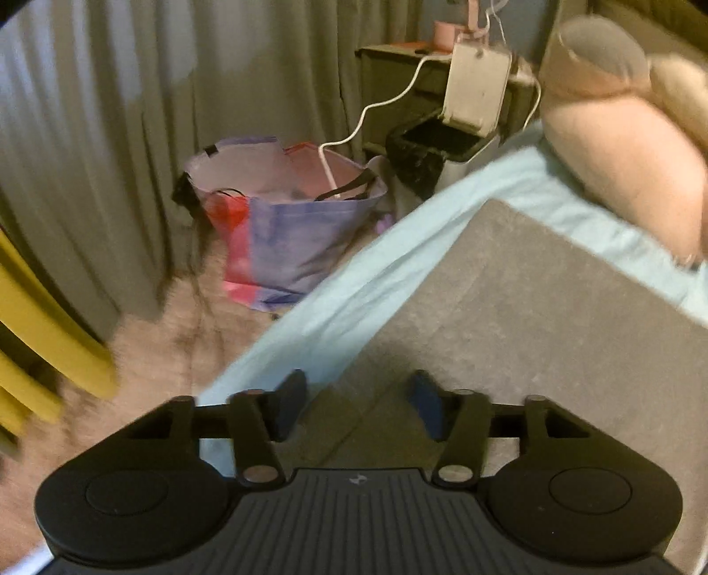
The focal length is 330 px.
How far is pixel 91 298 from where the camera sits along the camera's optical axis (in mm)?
578

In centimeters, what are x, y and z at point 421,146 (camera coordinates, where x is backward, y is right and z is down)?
(-61.0, 12.3, -31.1)

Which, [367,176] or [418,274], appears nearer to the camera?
[418,274]

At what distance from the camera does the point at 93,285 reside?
57.2 centimetres

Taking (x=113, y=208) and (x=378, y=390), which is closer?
(x=378, y=390)

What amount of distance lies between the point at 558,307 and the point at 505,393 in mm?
67

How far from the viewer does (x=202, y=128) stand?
25.26 inches

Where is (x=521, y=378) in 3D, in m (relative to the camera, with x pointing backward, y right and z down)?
(-0.150, 0.081, 0.039)

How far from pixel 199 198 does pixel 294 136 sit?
0.334 m

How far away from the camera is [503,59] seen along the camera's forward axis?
21.39 inches

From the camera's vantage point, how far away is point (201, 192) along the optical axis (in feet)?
2.093

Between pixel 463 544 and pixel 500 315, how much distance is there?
0.510 feet

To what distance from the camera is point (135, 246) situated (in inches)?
24.06

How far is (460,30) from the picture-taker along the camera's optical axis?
2.238ft

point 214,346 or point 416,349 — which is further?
point 214,346

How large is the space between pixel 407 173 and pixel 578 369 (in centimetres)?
59.8

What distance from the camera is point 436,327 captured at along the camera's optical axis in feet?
0.584

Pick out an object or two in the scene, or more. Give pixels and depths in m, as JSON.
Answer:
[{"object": "pink plush toy", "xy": [620, 146], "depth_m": 0.206}, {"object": "purple-and-red bag", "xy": [292, 239], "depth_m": 0.643}, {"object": "sheet", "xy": [354, 301], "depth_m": 0.208}, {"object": "bin", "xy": [443, 155], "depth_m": 0.591}, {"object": "pant leg", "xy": [531, 319], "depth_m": 0.171}]
